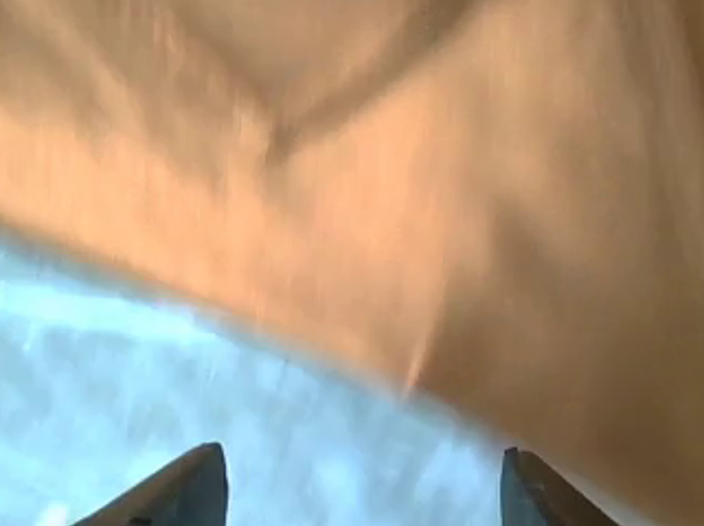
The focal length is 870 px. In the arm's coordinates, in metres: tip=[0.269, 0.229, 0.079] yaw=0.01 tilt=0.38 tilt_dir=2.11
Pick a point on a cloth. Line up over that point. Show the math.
Cloth: at (659, 154)
Spot straight below the gripper: (424, 301)
Error right in the image ≈ 0.048 m
Error up in the image ≈ 0.039 m
Image right, in the arm's axes = (cos(yaw), sin(yaw)) = (cos(0.01), sin(0.01)) = (1.000, 0.010)
Image up, in the arm's axes = (-sin(yaw), cos(yaw)) = (-0.010, 1.000)
Move = error right × image right + error up × image up = 0.048 × (1.000, 0.010) + 0.039 × (-0.010, 1.000) = (0.048, 0.039) m
Goal = tip + move = (0.269, 0.229) + (0.048, 0.039) = (0.317, 0.268) m
Length of the move = √(0.048² + 0.039²) = 0.062 m
Already lined up (within 0.02 m)? 0.062 ≥ 0.02, so no
